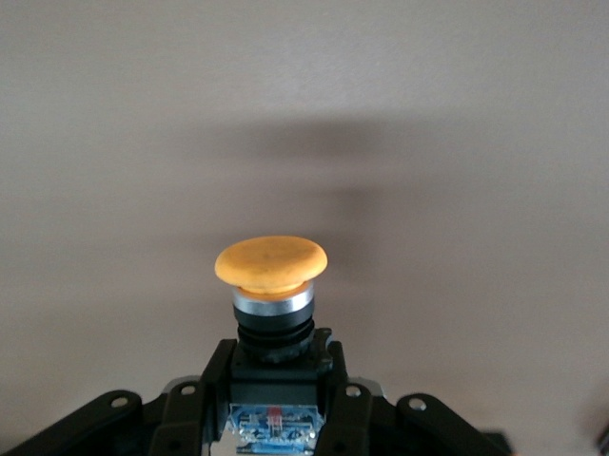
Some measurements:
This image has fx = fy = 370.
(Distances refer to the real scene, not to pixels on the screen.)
The distance of the spot at pixel [67, 212] from the spot at pixel [218, 196] is about 146 millimeters.
The spot at pixel [67, 212] appears at a camera distance of 338 millimeters.
The photo places the spot at pixel [218, 196] at a depth of 324 millimeters.
The spot at pixel [576, 264] and the spot at pixel [559, 362] sit about 105 millimeters from each other.
